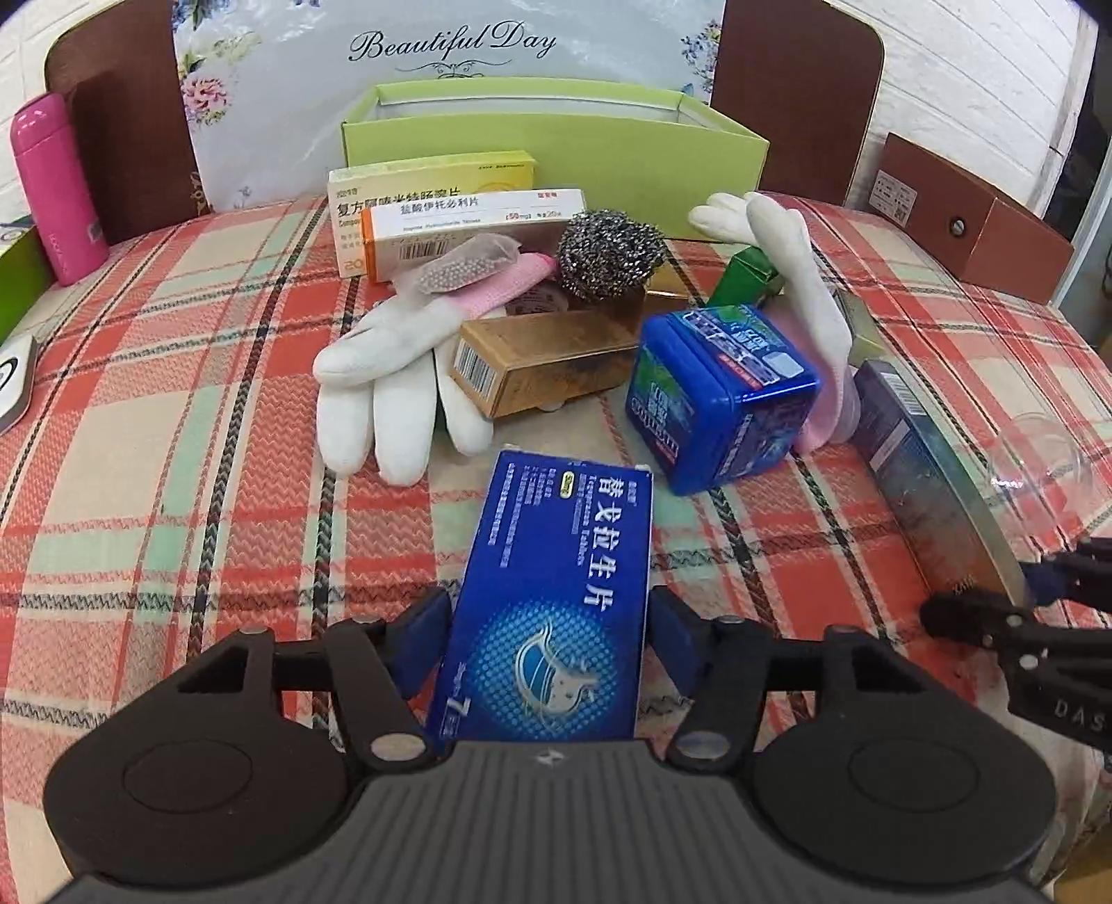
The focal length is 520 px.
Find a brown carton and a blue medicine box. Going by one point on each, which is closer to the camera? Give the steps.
Brown carton: at (548, 358), depth ≈ 19.2 cm
Blue medicine box: at (556, 597), depth ≈ 14.2 cm
Comparison: 14.2 < 19.2
Answer: blue medicine box
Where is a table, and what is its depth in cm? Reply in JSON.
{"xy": [174, 432], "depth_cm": 20.3}
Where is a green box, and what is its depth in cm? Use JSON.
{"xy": [556, 142], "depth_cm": 27.1}
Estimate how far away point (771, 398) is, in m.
0.169
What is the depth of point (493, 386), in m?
0.186
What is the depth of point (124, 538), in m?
0.165
